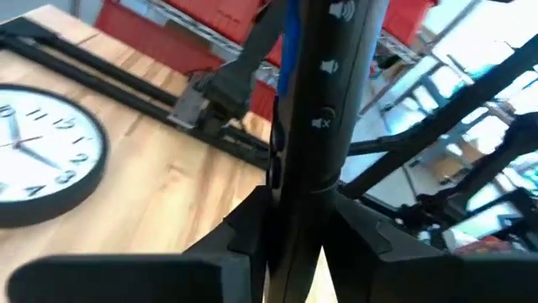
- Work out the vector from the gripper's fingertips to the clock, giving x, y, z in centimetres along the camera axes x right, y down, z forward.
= (-33.3, -1.5, 27.0)
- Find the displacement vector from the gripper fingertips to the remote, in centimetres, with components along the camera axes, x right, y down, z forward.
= (0.3, -2.6, -4.2)
